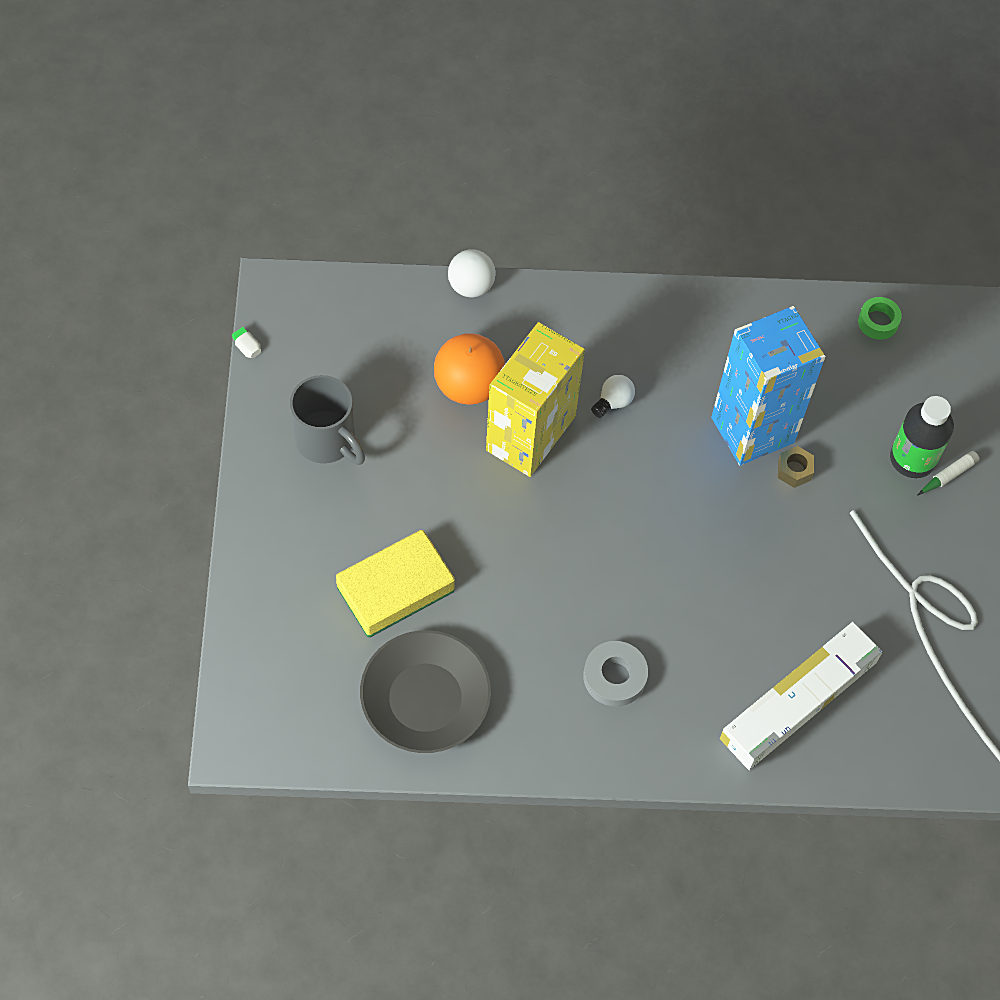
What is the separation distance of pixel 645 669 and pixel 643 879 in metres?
0.97

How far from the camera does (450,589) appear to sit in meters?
2.15

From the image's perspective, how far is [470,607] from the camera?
7.070ft

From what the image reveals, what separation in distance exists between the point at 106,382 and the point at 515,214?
0.80 meters

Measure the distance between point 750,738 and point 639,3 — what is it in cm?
208.7

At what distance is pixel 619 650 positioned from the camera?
6.947 ft

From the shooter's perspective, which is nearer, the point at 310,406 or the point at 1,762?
the point at 310,406

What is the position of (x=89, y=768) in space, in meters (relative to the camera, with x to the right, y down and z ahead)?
(-0.642, 0.420, 3.040)

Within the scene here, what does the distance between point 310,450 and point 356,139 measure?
151.6cm

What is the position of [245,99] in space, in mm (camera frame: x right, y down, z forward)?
(-475, -748, 3625)

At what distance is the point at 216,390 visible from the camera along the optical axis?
3347 mm

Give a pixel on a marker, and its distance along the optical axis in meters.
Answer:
(951,471), 2.233 meters

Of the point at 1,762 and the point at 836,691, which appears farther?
the point at 1,762

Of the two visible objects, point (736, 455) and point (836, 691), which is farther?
point (736, 455)

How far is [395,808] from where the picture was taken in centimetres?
302.7

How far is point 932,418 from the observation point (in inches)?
84.47

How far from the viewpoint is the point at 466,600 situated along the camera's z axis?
215.9cm

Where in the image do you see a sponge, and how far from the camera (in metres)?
[395,583], 2.128 metres

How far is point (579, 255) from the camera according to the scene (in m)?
3.50
